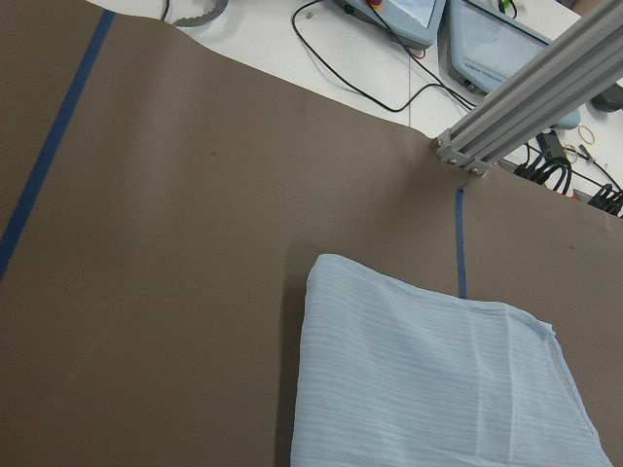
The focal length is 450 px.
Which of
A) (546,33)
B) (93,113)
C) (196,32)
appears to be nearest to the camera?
(93,113)

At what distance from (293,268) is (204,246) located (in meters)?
0.079

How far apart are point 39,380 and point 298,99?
0.340 meters

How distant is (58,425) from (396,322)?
0.277 m

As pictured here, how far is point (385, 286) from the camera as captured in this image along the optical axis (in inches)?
16.73

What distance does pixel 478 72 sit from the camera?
77.6cm

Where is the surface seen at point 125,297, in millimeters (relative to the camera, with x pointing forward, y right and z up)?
(329, -136, -45)

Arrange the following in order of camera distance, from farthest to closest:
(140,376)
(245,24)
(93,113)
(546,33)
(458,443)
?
(546,33) > (245,24) > (458,443) > (93,113) > (140,376)

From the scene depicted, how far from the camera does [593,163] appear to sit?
876 mm

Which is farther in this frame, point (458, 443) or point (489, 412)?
point (489, 412)

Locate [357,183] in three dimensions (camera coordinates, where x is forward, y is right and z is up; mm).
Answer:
(464, 48, 54)

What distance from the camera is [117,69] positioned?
397 mm

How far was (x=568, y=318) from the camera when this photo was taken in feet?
1.705

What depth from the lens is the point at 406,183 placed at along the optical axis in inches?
19.38

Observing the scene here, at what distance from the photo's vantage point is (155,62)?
41.6cm

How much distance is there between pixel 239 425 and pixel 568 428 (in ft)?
1.116

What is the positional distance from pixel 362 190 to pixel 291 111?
0.357 feet

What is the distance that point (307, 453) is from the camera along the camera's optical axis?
336mm

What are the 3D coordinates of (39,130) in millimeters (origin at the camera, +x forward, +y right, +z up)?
(348, -210, 81)

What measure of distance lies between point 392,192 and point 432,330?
0.484 feet

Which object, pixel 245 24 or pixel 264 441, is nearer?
pixel 264 441

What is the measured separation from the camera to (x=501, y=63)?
819 millimetres
